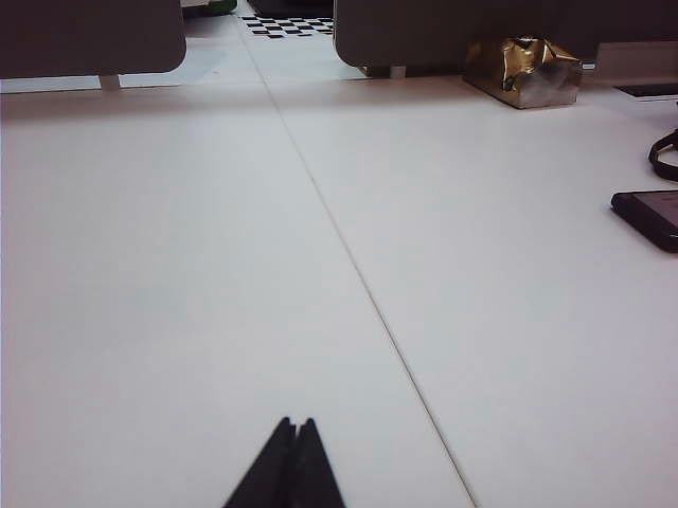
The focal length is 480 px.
Operator: How far away from the viewer does the point seen at [158, 265] sit? Roughly is fine. Reply in plain English.
Robot: The point seen at [158, 265] has a depth from the camera of 341 mm.
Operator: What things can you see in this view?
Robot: White tabletop, dark panels, shiny package, phone-like object, checkered pattern, black gripper tip
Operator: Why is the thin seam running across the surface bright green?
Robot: The seam isn't bright green; it is a thin brownish line.
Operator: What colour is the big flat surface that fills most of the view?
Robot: The surface is white.
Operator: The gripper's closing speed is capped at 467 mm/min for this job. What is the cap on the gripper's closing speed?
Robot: The closing speed is capped at 467 mm/min.
